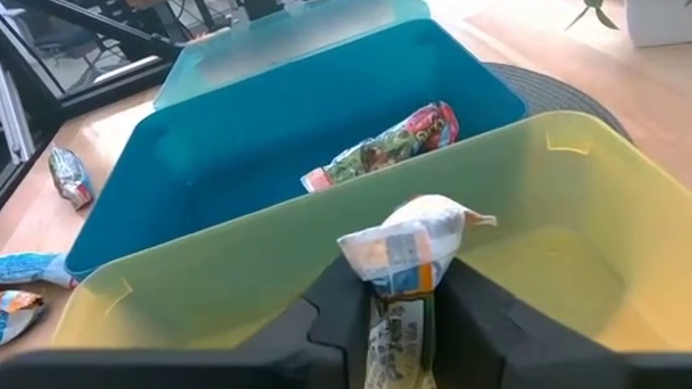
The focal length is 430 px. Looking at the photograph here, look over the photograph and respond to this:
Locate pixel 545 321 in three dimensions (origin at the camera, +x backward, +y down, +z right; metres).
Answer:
(-0.064, 0.019, 0.030)

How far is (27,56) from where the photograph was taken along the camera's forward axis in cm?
62.4

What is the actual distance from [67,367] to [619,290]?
0.216m

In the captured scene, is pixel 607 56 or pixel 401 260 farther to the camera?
pixel 607 56

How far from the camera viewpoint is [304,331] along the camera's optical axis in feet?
0.207

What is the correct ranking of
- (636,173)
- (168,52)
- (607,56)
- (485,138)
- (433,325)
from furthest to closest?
(168,52) → (607,56) → (485,138) → (636,173) → (433,325)

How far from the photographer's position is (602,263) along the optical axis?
0.663ft

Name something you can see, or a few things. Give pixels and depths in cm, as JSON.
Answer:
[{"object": "granola bar", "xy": [400, 256], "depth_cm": 7.7}]

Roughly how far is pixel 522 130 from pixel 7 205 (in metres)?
0.548

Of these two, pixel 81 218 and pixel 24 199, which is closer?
pixel 81 218

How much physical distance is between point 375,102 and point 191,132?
162 millimetres

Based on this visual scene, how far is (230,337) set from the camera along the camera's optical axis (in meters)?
0.236

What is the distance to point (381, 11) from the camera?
398 mm

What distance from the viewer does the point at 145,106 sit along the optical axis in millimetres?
596

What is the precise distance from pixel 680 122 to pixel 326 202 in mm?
236

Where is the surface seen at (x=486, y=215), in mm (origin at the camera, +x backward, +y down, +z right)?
(-219, 11, 73)

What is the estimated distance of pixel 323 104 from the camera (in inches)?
14.71

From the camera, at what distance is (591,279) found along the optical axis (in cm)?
19.8
